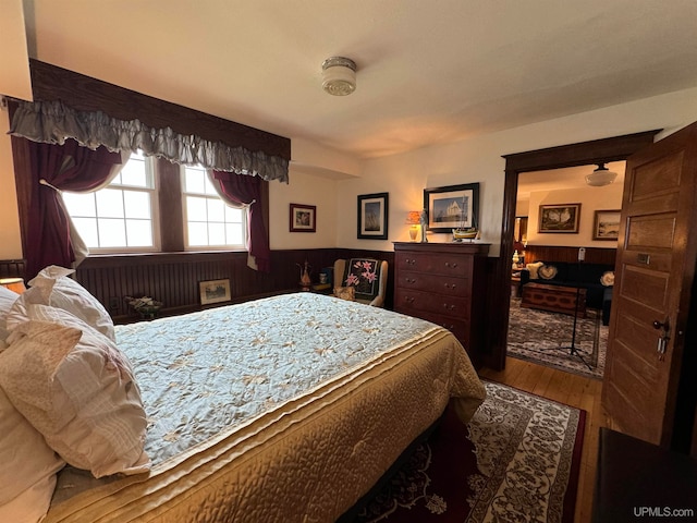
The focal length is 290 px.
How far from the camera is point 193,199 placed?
312 centimetres

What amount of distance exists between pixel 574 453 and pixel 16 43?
370 centimetres

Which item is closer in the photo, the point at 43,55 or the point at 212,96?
the point at 43,55

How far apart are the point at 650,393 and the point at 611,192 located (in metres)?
5.53

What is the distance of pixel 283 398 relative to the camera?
1095 millimetres

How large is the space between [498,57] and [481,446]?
246 centimetres

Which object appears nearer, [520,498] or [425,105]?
[520,498]

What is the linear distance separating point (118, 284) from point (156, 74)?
1.75 m

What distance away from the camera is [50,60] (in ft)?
6.09

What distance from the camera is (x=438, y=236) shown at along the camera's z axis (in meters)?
3.57

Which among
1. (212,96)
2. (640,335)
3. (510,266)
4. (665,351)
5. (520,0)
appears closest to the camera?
(520,0)

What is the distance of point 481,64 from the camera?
187 centimetres

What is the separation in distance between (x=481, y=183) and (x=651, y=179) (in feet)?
4.60

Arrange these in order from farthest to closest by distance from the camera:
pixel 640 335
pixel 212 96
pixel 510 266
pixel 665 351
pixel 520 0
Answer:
pixel 510 266 → pixel 212 96 → pixel 640 335 → pixel 665 351 → pixel 520 0

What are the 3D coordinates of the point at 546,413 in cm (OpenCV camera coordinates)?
(152, 117, 226)

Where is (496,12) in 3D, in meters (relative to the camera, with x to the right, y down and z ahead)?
(0.72, -1.21, 1.43)

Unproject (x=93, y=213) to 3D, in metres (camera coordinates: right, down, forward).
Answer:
(-2.22, -0.42, 2.55)

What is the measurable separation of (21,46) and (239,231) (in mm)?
2291

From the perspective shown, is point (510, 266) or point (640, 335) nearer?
point (640, 335)

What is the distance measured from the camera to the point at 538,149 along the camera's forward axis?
2787 mm

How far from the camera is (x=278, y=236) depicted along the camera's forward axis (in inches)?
150

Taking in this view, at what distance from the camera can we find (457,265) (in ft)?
9.45

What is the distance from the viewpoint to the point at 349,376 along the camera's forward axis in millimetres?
1264
